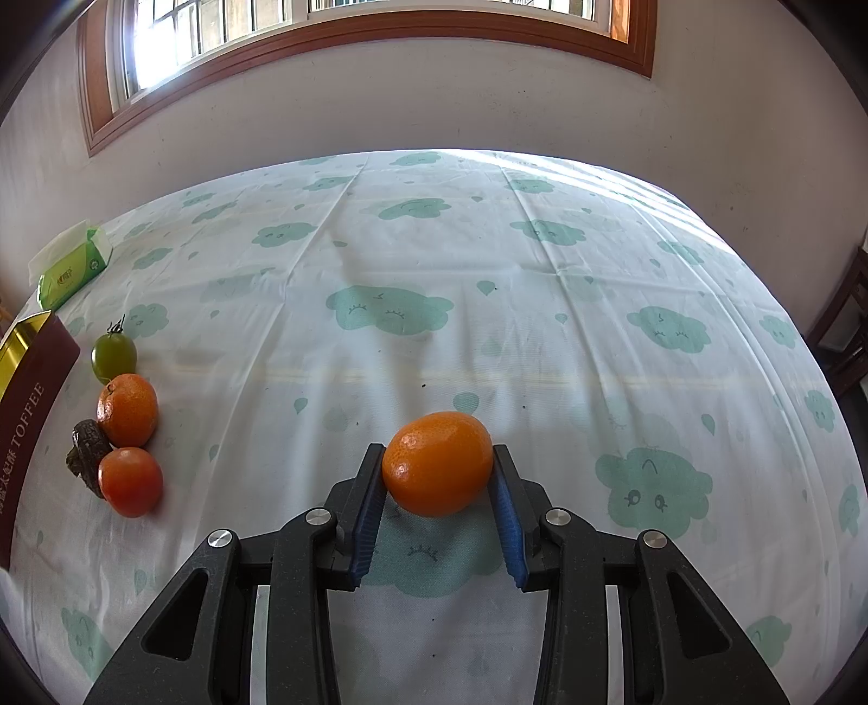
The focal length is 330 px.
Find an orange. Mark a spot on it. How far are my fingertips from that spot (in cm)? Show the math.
Where the fingertips would meet: pixel (437, 459), depth: about 12.9 cm
Orange: pixel (438, 461), depth: about 9.8 cm
Forward = object depth - fingertip depth = 9.8 - 12.9 = -3.1 cm
Right of the fingertips: about 0.0 cm
Down from the fingertips: about -0.8 cm
Distance = sqrt(forward^2 + right^2 + down^2) = sqrt((-3.1)^2 + 0.0^2 + (-0.8)^2) = 3.2 cm
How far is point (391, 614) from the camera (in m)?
0.090
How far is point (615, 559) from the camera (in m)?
0.063
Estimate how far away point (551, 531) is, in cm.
7.0
